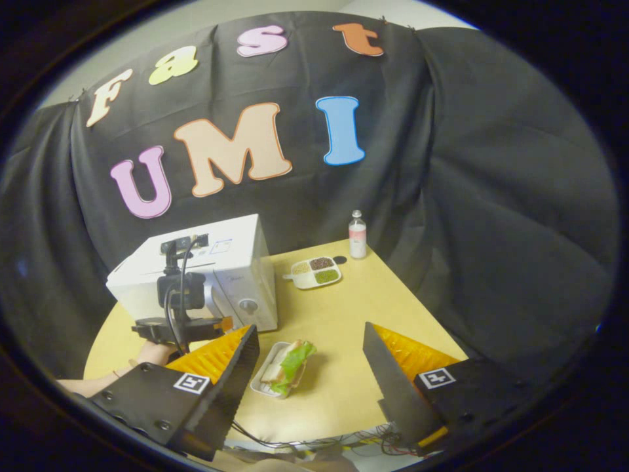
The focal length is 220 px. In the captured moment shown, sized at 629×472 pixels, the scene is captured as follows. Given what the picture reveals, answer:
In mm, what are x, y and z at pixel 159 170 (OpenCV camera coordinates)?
(-559, -277, 577)

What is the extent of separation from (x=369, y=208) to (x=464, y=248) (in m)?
0.479

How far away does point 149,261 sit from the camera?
16.67 inches

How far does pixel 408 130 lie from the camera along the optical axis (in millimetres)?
718

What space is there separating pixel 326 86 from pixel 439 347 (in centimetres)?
96.7

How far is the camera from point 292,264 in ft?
2.586

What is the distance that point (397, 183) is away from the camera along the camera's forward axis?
843 mm

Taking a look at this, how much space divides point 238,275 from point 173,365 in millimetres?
328

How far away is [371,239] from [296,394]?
764mm

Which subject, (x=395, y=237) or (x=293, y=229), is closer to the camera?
(x=293, y=229)

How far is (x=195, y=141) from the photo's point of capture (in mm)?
567

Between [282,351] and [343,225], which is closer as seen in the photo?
[282,351]

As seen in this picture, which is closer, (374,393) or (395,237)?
(374,393)

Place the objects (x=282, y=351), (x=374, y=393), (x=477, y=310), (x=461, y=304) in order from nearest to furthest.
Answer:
(x=374, y=393)
(x=282, y=351)
(x=477, y=310)
(x=461, y=304)

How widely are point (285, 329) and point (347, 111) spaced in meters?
0.834

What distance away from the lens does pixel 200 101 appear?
501mm

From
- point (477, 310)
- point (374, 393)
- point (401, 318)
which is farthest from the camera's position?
point (477, 310)

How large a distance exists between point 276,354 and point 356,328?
206mm

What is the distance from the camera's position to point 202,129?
55.2 cm

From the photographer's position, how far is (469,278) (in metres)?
0.746

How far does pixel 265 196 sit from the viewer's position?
0.739 m

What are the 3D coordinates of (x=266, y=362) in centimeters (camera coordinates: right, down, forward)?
(-10.2, 31.5, 37.8)

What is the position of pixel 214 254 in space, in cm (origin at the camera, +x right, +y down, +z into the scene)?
(-21.9, 4.4, 42.5)
